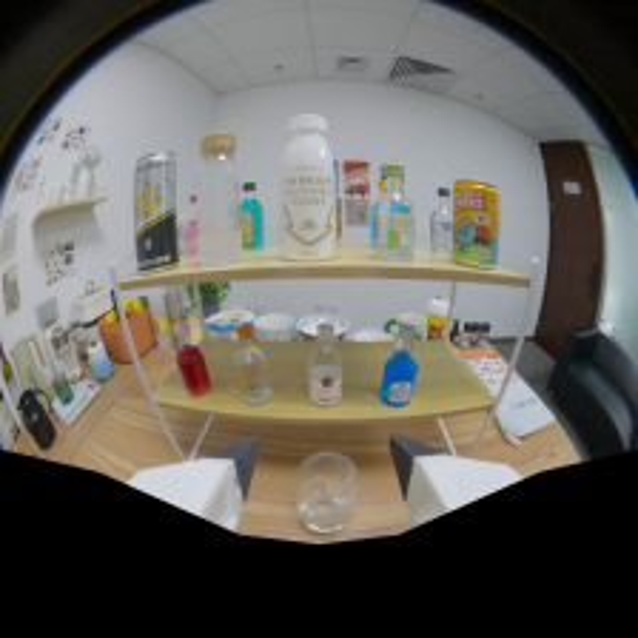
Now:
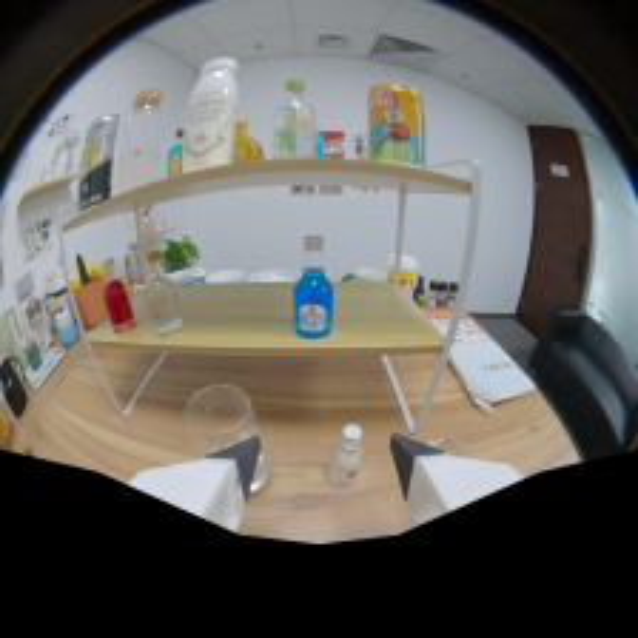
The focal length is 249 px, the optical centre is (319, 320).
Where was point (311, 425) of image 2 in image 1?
[377, 469]
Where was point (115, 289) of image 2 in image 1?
[192, 356]
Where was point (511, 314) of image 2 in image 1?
[530, 337]
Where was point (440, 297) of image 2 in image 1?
[473, 337]
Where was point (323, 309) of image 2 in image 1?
[410, 384]
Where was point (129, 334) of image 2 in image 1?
[206, 400]
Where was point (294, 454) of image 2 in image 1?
[365, 494]
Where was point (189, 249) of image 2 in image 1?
[220, 281]
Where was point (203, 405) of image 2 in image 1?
[307, 469]
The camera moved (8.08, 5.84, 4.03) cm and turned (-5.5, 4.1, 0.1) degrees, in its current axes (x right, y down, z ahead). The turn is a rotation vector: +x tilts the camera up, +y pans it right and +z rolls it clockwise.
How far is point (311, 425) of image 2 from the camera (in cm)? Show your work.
Same point in image 1: (377, 469)
Lens distortion: too large to triangulate
Depth ≈ 34.0 cm
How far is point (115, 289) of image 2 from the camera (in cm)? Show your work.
Same point in image 1: (192, 356)
Lens distortion: too large to triangulate
Depth ≈ 23.1 cm
